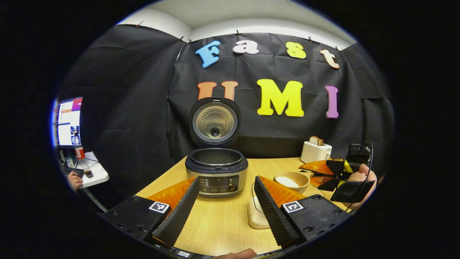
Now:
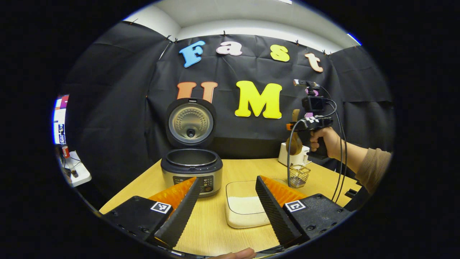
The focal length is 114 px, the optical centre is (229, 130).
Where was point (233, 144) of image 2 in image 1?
[256, 144]
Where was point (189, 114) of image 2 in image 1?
[213, 113]
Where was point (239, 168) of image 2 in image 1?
[263, 167]
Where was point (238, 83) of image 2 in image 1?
[258, 82]
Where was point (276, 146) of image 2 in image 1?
[299, 145]
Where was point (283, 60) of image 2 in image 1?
[300, 58]
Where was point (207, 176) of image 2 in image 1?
[232, 176]
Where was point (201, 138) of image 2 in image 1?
[225, 137]
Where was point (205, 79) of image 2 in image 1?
[225, 78]
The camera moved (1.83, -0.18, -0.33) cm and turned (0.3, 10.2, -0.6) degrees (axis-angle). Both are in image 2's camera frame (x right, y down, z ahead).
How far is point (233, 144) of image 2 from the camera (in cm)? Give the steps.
In image 1: (256, 144)
Lens distortion: small
Without the rotation = (256, 144) rotated by (-0.3, -10.2, 0.6) degrees = (235, 144)
Shift in x = 235 - 233 = 2 px, too small to triangulate
Estimated depth: about 76.8 cm
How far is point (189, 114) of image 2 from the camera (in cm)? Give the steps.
In image 1: (213, 113)
Lens distortion: small
Without the rotation = (213, 113) rotated by (-0.3, -10.2, 0.6) degrees = (192, 113)
Shift in x = 192 - 189 = 3 px, too small to triangulate
Estimated depth: about 43.4 cm
